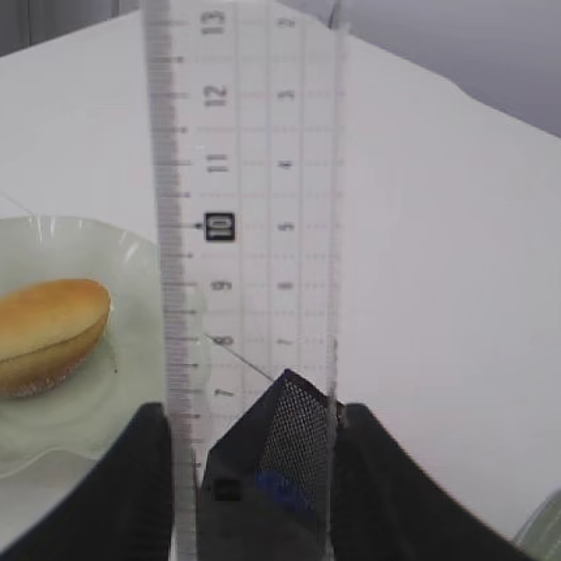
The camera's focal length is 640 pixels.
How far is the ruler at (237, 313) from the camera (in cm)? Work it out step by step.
Real span ~ 3.1 cm
Opposite edges: (165, 313), (335, 313)
Apparent span = 335 - 165 = 170 px
Distance from the camera = focal length * real span / apparent span = 640 * 3.1 / 170 = 11.7 cm
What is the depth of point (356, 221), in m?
0.65
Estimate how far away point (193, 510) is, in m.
0.13
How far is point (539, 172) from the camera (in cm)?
77.3
